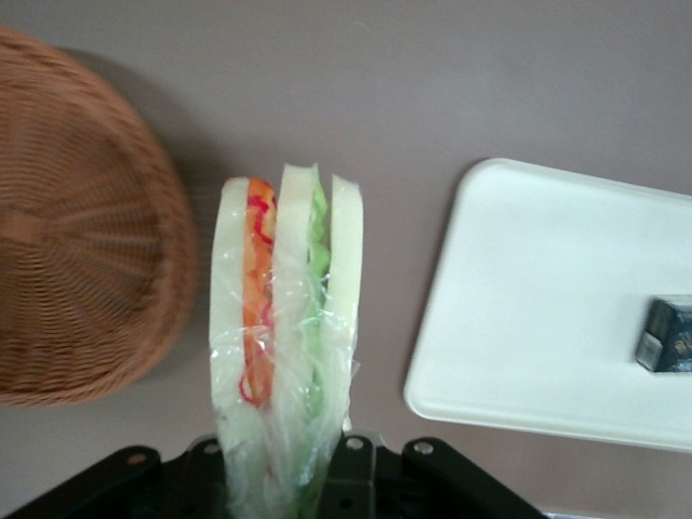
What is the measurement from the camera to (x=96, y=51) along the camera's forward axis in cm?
31.9

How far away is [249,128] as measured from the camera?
340 mm

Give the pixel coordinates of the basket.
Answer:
(77, 216)

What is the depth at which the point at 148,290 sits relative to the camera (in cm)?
35.3

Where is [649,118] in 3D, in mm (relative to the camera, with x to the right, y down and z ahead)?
(256, -125, 355)

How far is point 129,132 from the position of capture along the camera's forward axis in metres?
0.303

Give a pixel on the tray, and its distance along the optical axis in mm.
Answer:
(519, 323), 403 mm

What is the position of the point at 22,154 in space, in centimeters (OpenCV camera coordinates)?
(-25.4, -8.6, 32.4)

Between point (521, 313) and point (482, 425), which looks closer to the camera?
point (521, 313)

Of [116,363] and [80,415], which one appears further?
[80,415]

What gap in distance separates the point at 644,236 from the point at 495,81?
0.662ft

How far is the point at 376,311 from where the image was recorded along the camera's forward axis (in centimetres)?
39.2

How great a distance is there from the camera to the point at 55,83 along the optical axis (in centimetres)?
29.7

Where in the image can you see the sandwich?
(282, 323)

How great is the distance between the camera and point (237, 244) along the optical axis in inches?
5.07

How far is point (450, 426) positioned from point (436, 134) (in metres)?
0.290

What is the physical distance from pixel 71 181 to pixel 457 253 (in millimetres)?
327

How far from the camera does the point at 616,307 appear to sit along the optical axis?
15.93 inches

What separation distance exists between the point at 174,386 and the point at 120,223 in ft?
0.541

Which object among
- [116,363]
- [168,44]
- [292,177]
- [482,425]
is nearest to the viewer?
[292,177]
